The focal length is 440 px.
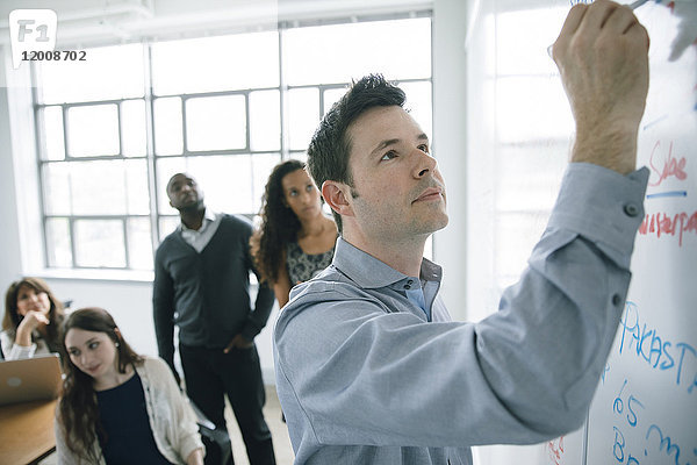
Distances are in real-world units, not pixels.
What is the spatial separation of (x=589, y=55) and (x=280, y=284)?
6.40 ft

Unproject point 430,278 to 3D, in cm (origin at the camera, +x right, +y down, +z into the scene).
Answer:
(19, 10, 100)

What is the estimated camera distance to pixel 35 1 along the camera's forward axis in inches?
170

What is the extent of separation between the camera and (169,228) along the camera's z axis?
478 cm

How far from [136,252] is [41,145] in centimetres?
169

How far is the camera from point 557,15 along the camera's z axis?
2.66ft

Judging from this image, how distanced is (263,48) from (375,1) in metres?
1.16

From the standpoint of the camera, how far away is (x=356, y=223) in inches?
35.3

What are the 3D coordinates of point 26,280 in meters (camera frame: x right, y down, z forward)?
(-2.18, 0.33, 2.98)

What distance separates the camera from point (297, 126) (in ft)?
14.1

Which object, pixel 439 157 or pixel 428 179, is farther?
pixel 439 157

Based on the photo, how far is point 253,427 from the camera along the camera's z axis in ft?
7.97

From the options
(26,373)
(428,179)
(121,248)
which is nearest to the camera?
(428,179)

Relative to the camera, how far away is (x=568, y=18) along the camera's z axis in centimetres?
47

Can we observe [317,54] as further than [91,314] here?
Yes

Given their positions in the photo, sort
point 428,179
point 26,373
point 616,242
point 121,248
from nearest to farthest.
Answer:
1. point 616,242
2. point 428,179
3. point 26,373
4. point 121,248

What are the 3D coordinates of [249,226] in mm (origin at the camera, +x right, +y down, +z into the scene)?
(-578, -37, 2561)

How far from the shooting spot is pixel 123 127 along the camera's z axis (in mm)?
4773

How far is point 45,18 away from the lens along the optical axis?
4.30 metres

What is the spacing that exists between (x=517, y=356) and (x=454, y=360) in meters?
0.07

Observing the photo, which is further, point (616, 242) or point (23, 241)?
point (23, 241)

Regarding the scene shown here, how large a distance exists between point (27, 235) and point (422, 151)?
18.7 ft

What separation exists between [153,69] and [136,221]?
1.63m
